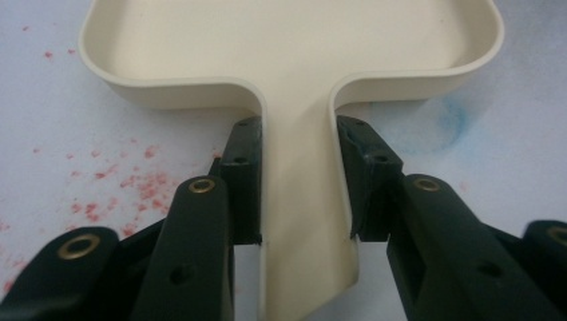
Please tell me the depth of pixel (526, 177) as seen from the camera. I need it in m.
Its depth is about 0.129 m.

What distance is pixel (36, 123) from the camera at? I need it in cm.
The camera is 14.2 cm from pixel (36, 123).

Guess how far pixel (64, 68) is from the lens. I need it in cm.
15.0 cm from the camera.

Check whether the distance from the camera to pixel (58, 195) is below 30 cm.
yes

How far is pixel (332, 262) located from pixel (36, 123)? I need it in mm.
About 154 mm.

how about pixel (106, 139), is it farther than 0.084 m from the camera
yes

